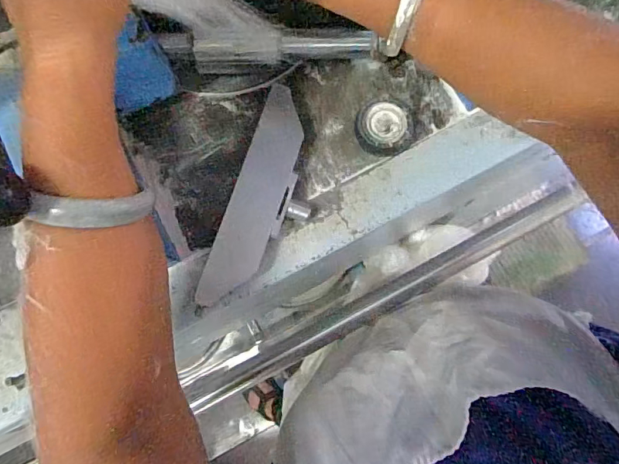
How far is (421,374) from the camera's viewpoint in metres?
0.307

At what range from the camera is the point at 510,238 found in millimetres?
437

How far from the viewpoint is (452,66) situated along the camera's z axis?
269 mm

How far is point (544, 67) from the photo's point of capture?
0.242 meters

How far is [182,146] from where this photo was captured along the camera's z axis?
0.391 meters

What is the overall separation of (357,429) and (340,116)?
0.259m

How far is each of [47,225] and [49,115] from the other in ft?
0.175

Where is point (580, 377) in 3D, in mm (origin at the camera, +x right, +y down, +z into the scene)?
(155, 83, 241)

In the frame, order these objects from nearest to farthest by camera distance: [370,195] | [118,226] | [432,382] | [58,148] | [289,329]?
[58,148] → [118,226] → [432,382] → [370,195] → [289,329]

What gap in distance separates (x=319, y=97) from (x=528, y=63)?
0.192 meters

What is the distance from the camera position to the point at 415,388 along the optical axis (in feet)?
0.982

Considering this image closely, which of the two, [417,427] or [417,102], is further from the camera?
[417,102]

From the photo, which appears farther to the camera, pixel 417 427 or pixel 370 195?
pixel 370 195

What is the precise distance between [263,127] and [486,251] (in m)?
0.259

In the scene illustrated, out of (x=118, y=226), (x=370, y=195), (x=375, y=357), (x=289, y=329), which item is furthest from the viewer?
(x=289, y=329)

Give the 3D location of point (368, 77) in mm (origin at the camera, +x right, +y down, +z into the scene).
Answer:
(55, -144, 397)

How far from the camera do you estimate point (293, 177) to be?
0.360 meters

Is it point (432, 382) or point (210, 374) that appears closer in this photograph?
point (432, 382)

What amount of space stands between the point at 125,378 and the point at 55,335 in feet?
0.143

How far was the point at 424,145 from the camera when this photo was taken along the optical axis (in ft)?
1.251

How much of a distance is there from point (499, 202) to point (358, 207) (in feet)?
1.335

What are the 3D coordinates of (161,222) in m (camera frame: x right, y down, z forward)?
(-0.127, -0.008, 0.375)

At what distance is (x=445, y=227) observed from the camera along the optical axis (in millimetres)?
568
